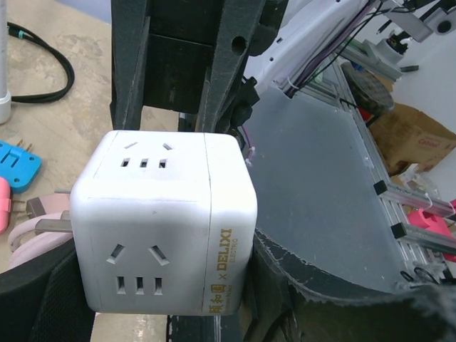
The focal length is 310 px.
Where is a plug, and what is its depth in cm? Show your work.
Pixel: (163, 197)
Edges: (71, 220), (254, 225)
Size in pixels = √((254 - 71)² + (225 - 220)²) = 183 px
True size ≈ 5.6 cm
Depth = focal length · true size / size in pixels = 310 · 5.6 / 183 = 9.5 cm
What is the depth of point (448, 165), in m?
2.233
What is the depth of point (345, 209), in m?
0.635
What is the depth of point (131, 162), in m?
0.104
